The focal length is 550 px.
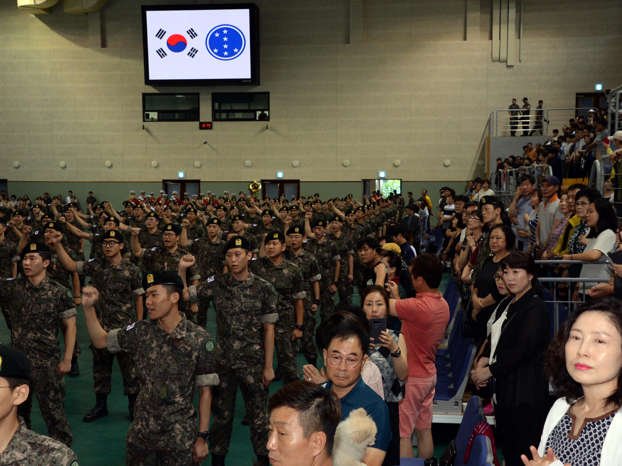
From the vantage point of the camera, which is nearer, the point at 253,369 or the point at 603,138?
the point at 253,369

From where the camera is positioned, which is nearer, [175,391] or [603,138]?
[175,391]

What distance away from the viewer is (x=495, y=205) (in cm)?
624

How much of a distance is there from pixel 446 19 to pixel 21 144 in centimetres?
1949

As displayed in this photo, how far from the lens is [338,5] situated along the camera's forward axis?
916 inches

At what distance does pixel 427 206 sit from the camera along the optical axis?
18.8m

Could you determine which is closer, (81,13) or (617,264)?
(617,264)

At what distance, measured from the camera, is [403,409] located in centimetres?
400

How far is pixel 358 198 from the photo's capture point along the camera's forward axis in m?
23.8

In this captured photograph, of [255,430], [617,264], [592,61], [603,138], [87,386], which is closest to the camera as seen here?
[617,264]

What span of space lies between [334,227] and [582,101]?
16.2 meters

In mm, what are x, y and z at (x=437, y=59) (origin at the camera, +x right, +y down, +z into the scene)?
(5257, -7242, 22607)

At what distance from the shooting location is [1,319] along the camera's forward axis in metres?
10.4

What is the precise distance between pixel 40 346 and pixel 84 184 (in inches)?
850

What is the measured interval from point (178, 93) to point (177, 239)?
57.2 feet

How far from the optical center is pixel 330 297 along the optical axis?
924 centimetres

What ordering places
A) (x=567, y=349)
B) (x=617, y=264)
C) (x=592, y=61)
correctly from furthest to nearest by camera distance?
(x=592, y=61) → (x=617, y=264) → (x=567, y=349)

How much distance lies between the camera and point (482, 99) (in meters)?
22.5

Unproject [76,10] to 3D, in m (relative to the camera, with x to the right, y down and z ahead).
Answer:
(-10.00, -9.50, 23.52)

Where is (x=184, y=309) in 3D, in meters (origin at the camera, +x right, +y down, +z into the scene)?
(-1.88, 1.15, 8.20)

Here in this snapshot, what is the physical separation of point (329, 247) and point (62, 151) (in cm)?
1967

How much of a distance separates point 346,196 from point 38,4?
15.3m

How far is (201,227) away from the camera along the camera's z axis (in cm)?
1153
